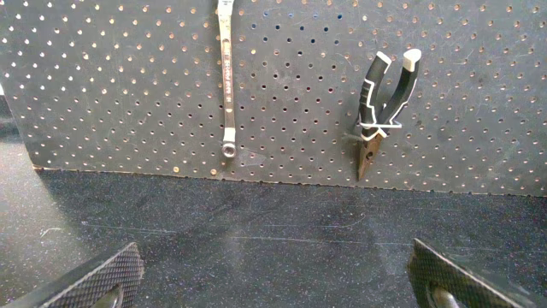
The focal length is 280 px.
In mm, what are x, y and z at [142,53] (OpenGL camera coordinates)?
(-142, 115, -313)

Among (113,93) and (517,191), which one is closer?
(113,93)

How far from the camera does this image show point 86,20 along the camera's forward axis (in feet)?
0.986

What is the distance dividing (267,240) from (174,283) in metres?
0.097

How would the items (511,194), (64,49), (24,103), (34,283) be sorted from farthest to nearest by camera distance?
1. (511,194)
2. (24,103)
3. (64,49)
4. (34,283)

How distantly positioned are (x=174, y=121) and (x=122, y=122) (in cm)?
6.8

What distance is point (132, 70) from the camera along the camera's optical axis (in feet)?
1.057

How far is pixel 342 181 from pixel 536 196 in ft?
0.852

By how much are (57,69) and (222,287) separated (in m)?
0.314

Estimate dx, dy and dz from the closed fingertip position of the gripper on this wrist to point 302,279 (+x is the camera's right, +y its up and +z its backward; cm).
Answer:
(3.2, -7.9, -15.7)

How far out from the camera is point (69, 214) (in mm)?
317

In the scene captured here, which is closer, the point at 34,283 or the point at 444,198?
the point at 34,283

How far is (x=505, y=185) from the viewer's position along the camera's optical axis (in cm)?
36.3

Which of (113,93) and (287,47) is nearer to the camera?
(287,47)

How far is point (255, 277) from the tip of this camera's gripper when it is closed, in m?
0.176

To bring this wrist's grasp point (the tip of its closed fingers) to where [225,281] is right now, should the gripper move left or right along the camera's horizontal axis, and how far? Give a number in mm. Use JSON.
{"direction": "left", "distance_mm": 39}

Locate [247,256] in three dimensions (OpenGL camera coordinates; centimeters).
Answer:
(-2.0, -10.0, -27.4)

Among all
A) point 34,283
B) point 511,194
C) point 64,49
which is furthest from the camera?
point 511,194

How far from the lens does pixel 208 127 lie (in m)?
0.350

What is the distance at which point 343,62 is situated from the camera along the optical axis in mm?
308

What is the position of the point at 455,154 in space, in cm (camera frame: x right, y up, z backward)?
(23.9, 0.0, -34.8)

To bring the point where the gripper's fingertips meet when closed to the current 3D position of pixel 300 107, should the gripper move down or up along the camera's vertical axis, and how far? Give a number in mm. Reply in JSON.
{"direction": "up", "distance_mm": 92}

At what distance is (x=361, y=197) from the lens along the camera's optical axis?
0.359 meters

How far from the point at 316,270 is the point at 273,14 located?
262 millimetres

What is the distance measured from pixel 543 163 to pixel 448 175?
0.367 ft

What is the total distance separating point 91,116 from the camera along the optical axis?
351 millimetres

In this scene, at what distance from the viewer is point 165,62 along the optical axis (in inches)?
12.48
